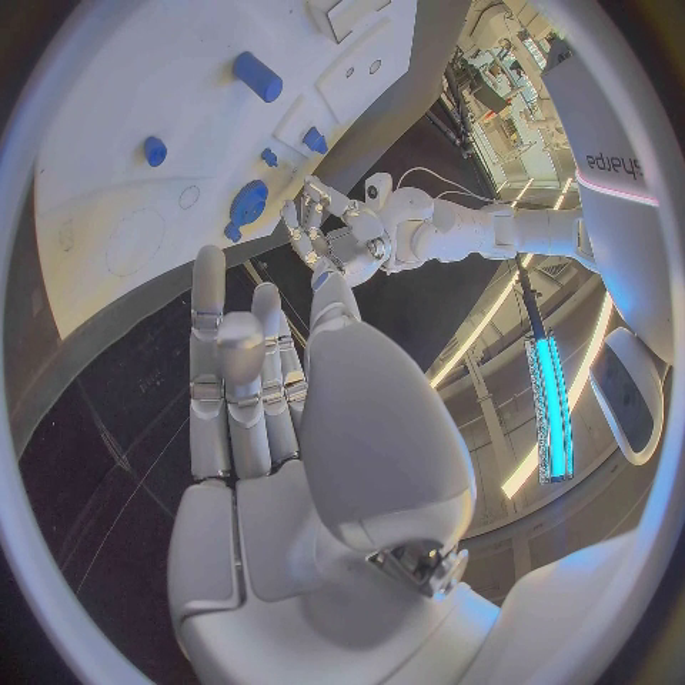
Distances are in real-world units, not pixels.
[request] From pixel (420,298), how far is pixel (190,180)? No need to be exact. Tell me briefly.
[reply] approx 108 cm
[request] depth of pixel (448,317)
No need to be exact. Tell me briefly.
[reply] The depth is 105 cm.
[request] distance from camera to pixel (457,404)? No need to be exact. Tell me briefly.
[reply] That's 250 cm.
